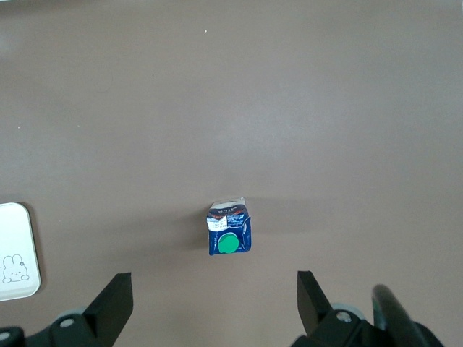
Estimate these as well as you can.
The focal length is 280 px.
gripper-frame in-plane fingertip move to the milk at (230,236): Right: 0.9 centimeters; down: 7.1 centimeters.
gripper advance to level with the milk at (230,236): 27.8 centimeters.
